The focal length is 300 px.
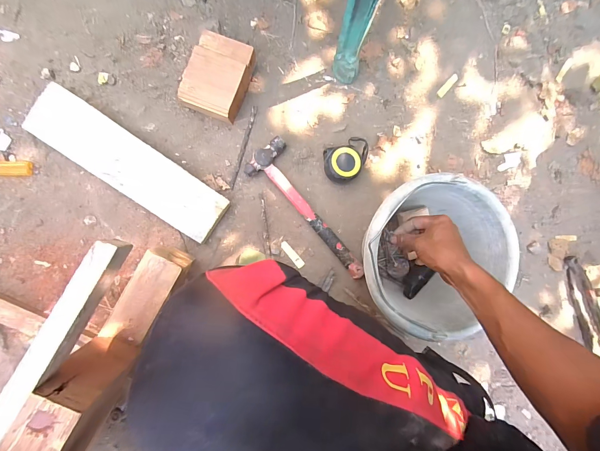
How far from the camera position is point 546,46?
0.69 meters

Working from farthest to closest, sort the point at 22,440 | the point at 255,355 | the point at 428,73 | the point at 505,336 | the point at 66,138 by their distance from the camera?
the point at 428,73, the point at 66,138, the point at 505,336, the point at 22,440, the point at 255,355

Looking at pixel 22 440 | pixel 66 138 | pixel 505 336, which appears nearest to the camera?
pixel 22 440

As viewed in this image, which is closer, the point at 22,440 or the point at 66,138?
the point at 22,440

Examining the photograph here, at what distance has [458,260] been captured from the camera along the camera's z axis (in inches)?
16.57

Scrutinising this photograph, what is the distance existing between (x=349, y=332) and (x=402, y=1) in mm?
712

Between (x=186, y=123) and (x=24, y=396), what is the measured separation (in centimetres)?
46.4

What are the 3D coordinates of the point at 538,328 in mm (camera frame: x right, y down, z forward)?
(258, 112, 328)

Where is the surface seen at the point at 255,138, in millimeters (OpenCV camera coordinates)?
(-86, -170, 591)

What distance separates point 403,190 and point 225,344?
0.39 metres

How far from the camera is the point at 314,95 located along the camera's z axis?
0.61 metres

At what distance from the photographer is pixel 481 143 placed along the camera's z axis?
674mm

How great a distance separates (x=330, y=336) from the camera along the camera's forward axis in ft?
0.64

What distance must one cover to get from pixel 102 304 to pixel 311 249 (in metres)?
0.38

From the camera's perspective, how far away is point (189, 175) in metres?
0.54

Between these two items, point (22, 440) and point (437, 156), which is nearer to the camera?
point (22, 440)

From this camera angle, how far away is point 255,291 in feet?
0.60

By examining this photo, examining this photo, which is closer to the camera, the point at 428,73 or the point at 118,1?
the point at 118,1

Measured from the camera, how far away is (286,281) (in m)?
0.21

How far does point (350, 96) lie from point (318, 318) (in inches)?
20.93

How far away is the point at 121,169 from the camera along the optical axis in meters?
0.53

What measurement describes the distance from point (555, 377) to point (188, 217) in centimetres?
54.2

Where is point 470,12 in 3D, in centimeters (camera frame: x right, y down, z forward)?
(36.9, -46.1, 65.5)
